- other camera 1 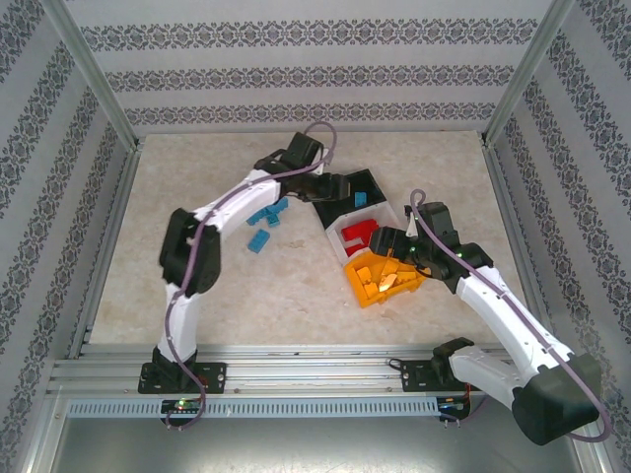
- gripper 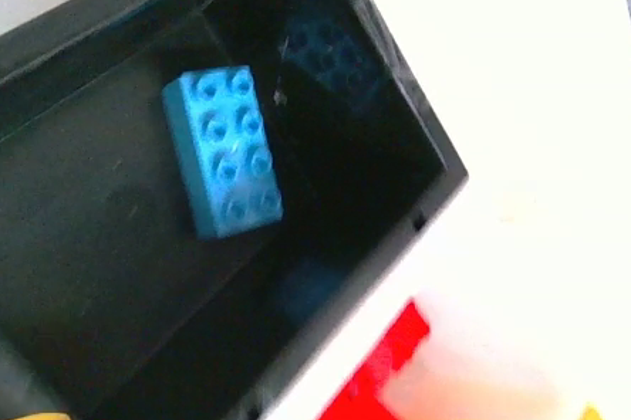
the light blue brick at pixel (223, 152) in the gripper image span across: 3.7cm
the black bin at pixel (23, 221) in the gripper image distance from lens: 20.1cm
